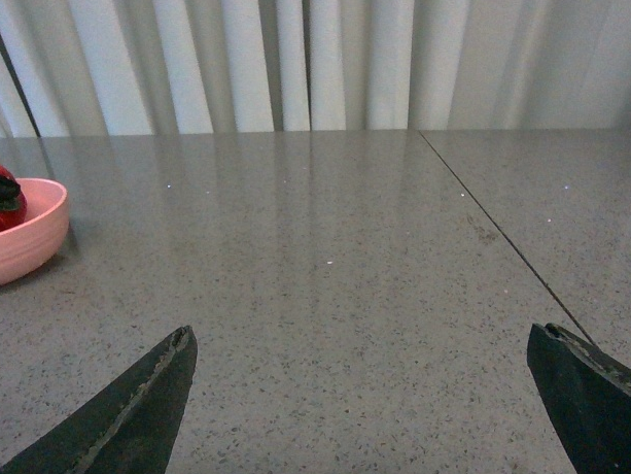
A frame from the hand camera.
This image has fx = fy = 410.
front-most of the spot at pixel 367,259, the spot at pixel 80,115:
the spot at pixel 367,259
direct distance the spot at pixel 175,279–the spot at pixel 621,92:
81.4 cm
deeper object, the spot at pixel 430,311 vs the spot at pixel 464,366:
the spot at pixel 430,311
Euclidean distance the spot at pixel 80,115 to the spot at pixel 288,179:
46.4 cm
